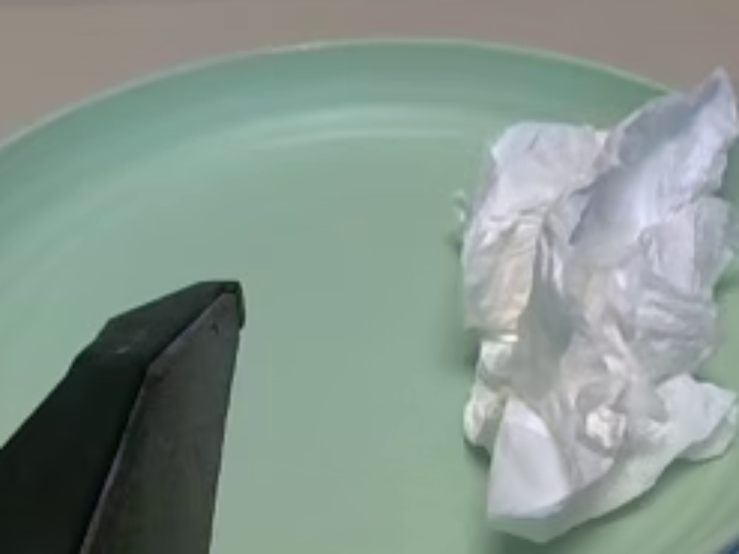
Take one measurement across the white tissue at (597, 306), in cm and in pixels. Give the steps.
Actual span ≈ 4.2 cm
Endpoints: (469, 309), (714, 305)
Apparent span = √((714 - 469)² + (309 - 305)²) = 245 px
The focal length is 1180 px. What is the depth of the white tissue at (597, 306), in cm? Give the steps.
Depth = focal length × actual span / apparent span = 1180 × 4.2 / 245 = 20.2 cm
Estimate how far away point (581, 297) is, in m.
0.185
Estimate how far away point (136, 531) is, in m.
0.088
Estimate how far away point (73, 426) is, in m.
0.089
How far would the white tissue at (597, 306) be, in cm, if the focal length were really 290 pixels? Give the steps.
Depth = focal length × actual span / apparent span = 290 × 4.2 / 245 = 5.0 cm
